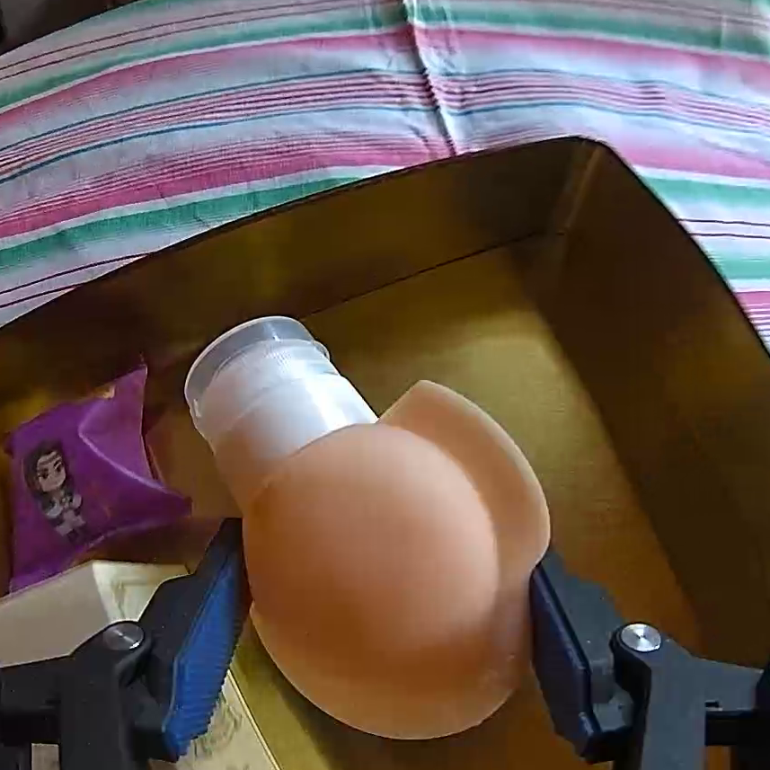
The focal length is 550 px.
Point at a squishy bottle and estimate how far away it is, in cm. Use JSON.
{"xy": [392, 537], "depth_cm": 9.4}
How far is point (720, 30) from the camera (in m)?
0.264
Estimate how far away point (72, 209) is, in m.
0.210
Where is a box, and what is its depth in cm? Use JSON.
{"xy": [733, 313], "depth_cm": 12.9}
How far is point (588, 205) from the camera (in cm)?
16.9
